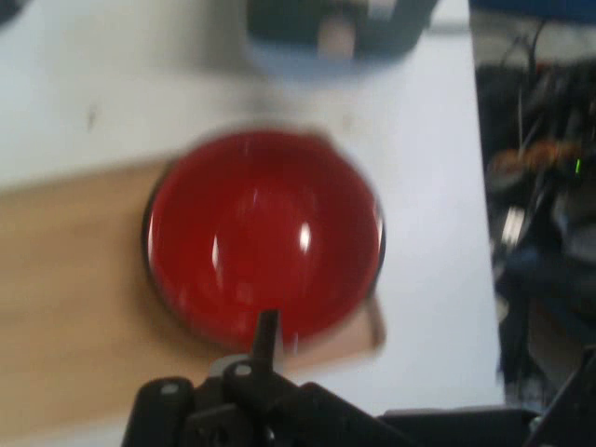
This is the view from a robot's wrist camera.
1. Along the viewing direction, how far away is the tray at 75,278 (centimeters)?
40.9 centimeters.
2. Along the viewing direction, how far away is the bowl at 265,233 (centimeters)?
41.5 centimeters.
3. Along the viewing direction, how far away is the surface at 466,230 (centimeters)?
44.1 centimeters.
